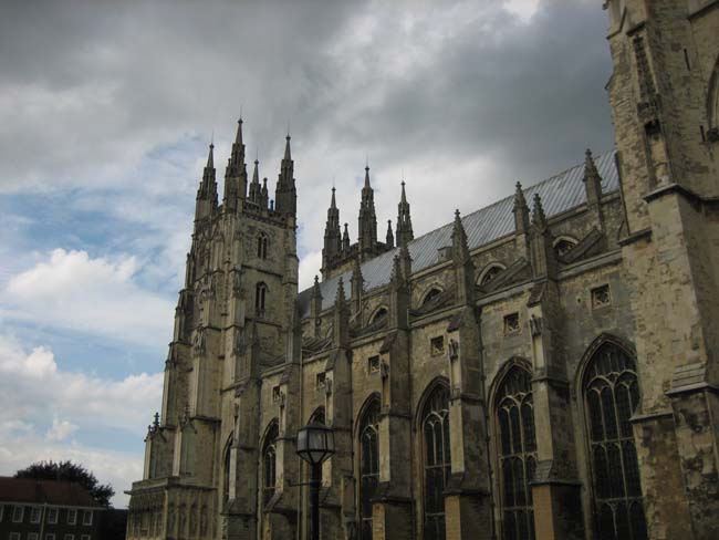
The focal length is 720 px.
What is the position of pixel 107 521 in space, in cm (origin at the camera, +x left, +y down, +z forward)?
(2049, 2049, 5869)

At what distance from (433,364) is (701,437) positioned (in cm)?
1468

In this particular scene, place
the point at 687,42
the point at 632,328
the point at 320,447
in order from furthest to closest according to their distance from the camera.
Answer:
the point at 632,328
the point at 687,42
the point at 320,447

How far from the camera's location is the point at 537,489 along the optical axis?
20953 mm

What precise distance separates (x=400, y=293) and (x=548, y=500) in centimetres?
1128

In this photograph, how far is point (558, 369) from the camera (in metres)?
22.5

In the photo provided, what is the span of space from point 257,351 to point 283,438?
6.76m

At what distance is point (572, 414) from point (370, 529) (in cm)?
1120

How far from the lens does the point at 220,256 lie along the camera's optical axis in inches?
1881

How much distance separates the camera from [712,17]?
17.1 meters

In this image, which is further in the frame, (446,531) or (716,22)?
(446,531)

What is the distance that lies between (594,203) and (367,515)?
15.8 metres

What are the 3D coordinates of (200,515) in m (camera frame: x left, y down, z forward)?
(8.81, 13.60, 40.00)

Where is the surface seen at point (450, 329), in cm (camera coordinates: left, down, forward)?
(-330, 214, 2603)

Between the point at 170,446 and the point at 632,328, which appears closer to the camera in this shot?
the point at 632,328

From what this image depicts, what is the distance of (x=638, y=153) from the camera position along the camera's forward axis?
17188mm

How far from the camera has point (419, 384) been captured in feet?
92.2

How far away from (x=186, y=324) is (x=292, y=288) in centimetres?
770

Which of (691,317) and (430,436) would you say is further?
(430,436)

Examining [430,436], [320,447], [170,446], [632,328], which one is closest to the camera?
[320,447]

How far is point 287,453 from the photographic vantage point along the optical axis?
3328cm

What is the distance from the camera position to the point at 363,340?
104 ft

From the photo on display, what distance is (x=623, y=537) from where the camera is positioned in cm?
2048
